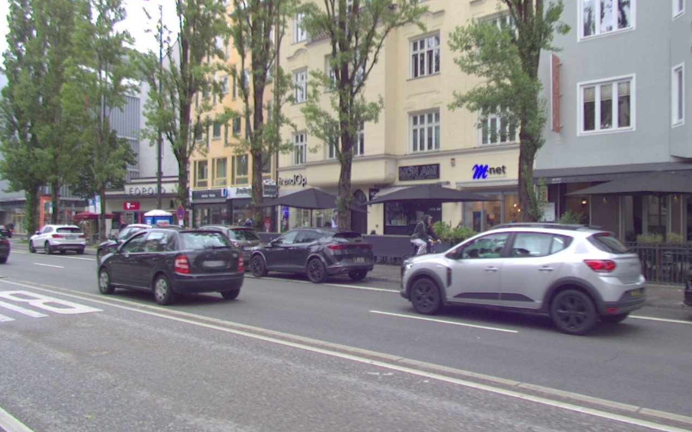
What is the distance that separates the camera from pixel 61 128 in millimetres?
43366

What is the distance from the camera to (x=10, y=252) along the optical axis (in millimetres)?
21127

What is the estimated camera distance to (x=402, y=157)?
2733 centimetres

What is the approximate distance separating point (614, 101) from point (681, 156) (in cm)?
709

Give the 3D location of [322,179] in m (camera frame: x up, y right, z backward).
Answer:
(1.95, -1.27, -30.49)

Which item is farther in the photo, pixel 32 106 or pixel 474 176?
pixel 32 106

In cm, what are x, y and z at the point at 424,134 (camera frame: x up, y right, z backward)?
(398, 398, -2696)

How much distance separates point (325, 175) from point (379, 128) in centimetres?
446

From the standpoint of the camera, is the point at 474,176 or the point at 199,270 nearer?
the point at 199,270

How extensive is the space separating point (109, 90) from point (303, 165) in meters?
16.2

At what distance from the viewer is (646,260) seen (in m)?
6.99

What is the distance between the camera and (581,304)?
756 cm

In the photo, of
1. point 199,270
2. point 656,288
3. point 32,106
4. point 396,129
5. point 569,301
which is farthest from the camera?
point 32,106

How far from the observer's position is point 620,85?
2039 centimetres

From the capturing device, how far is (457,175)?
25305mm

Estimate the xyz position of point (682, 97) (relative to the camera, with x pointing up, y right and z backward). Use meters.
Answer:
(4.13, 12.12, -18.89)

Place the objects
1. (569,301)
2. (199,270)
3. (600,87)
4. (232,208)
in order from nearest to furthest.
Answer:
1. (569,301)
2. (199,270)
3. (600,87)
4. (232,208)

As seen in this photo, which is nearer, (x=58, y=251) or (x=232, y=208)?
(x=58, y=251)

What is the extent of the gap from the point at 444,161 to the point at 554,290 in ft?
60.7

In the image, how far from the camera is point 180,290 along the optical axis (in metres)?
9.70

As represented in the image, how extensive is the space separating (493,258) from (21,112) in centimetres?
4383

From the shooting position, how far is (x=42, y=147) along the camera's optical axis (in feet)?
155

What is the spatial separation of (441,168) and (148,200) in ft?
109
